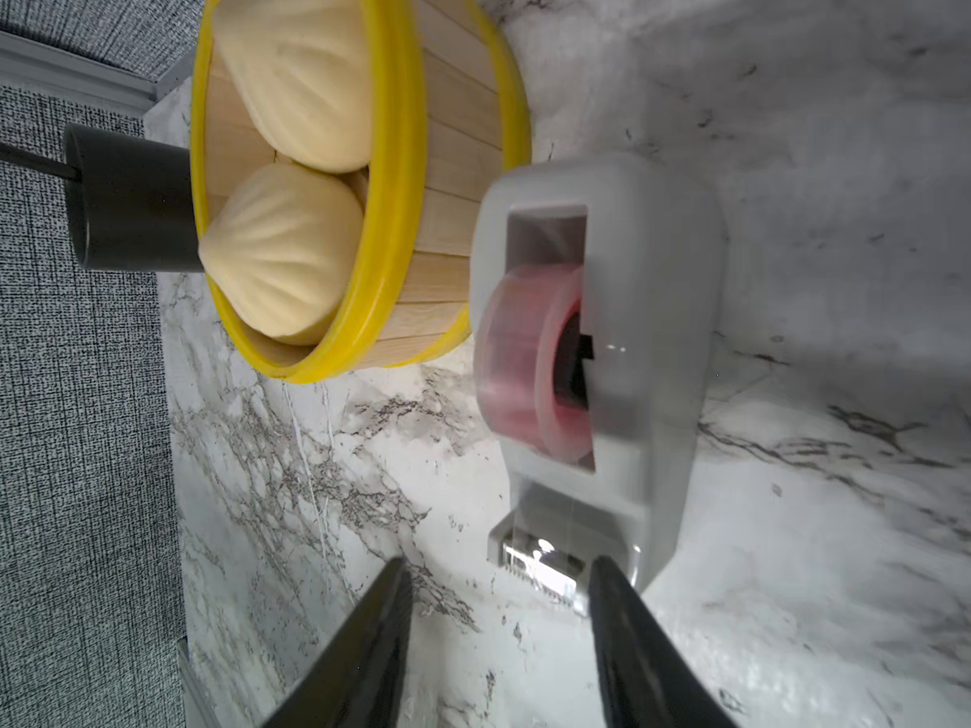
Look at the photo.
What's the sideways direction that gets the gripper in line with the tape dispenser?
right
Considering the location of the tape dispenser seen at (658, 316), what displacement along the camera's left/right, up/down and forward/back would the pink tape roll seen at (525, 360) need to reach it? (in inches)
1.2 in right, 0.4 in up, 0.0 in forward
